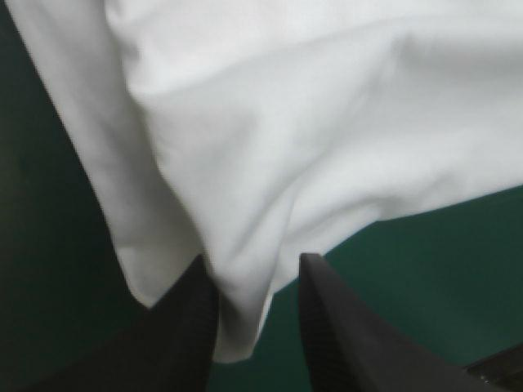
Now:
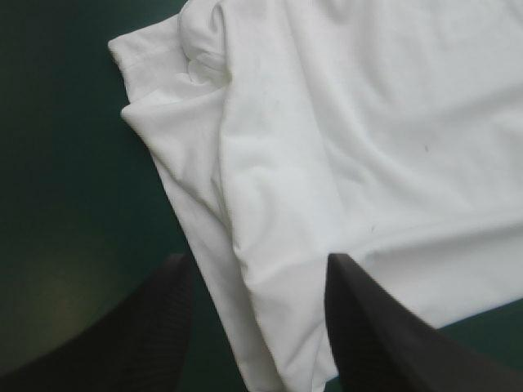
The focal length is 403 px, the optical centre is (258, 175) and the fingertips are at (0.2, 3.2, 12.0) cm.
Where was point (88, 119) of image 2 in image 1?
out of view
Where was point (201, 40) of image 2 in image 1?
out of view
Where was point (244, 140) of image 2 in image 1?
out of view
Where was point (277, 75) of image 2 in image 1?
out of view
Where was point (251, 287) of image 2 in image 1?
[144, 99]
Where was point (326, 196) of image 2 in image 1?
out of view
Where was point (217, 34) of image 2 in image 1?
out of view
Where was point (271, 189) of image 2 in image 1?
out of view
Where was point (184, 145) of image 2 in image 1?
out of view
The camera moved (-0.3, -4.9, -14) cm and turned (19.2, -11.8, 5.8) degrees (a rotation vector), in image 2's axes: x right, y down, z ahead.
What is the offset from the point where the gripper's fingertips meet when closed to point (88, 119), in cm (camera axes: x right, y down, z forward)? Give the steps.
Match in image 1: out of view, so can't triangulate
Depth by eye ≈ 29.5 cm
Right of the camera = (x - centre x) * depth / focal length = (88 - 258) * 29.5 / 403 = -12.4 cm
Down from the camera = (y - centre y) * depth / focal length = (119 - 175) * 29.5 / 403 = -4.1 cm
From the fingertips = (right, down, depth) - fingertips = (-12.4, -4.1, 29.5) - (0.2, 3.2, 12.0) = (-12.6, -7.3, 17.5) cm
If I closed now, would that point be between the fingertips? no
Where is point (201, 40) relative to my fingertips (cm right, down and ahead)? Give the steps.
Match in image 1: out of view, so can't triangulate
Depth by eye ≈ 28.7 cm
Right of the camera = (x - centre x) * depth / focal length = (201 - 258) * 28.7 / 403 = -4.1 cm
Down from the camera = (y - centre y) * depth / focal length = (40 - 175) * 28.7 / 403 = -9.6 cm
From the fingertips = (right, down, depth) - fingertips = (-4.1, -9.6, 28.7) - (0.2, 3.2, 12.0) = (-4.3, -12.8, 16.7) cm
If I closed now, would that point be between the fingertips? no
